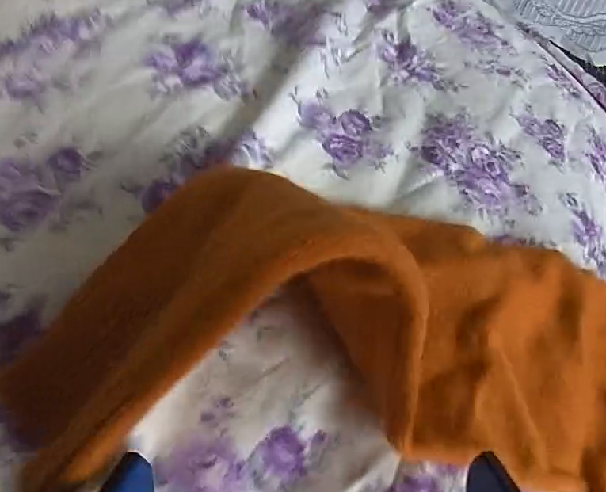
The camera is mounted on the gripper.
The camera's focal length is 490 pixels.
| excess range of the spot at <300, 112> relative to the spot at <10, 157> | 6.1 centimetres |
| excess range of the spot at <518, 82> relative to the spot at <36, 104> | 13.5 centimetres |
| excess range of the spot at <343, 6> relative to the spot at <437, 185> | 8.0 centimetres |
| the spot at <440, 335> camera depth | 16.7 centimetres |
